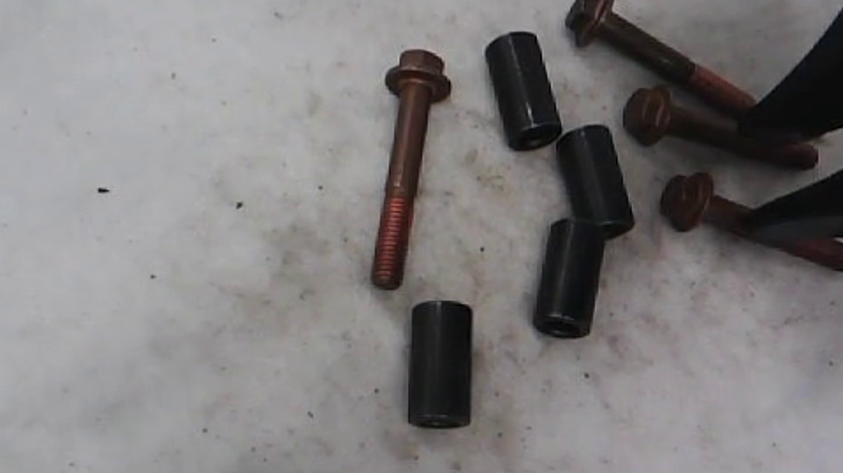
gripper aperture needed for the black cylindrical sleeve? About 0.7 inches across.
What does the black cylindrical sleeve measure lengthwise? Estimated 1.4 inches.
how far away is the white desk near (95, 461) from the camera in this shot It's about 8.6 inches away.
